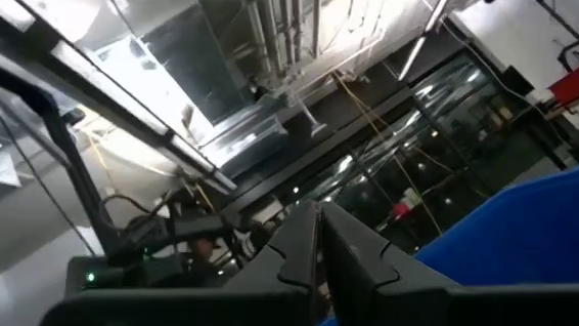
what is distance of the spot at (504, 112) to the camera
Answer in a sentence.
It's about 451 centimeters away.
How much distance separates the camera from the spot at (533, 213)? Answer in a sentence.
The depth is 52 centimeters.
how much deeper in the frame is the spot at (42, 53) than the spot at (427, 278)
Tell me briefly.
135 centimeters.
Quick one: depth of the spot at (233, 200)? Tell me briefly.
About 568 centimeters from the camera.
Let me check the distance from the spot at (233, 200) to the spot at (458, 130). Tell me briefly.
Looks like 380 centimeters.
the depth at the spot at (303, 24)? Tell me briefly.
Roughly 383 centimeters.
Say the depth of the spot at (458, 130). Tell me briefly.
Somewhere near 517 centimeters.
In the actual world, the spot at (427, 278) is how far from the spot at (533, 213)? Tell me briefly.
Approximately 58 centimeters.
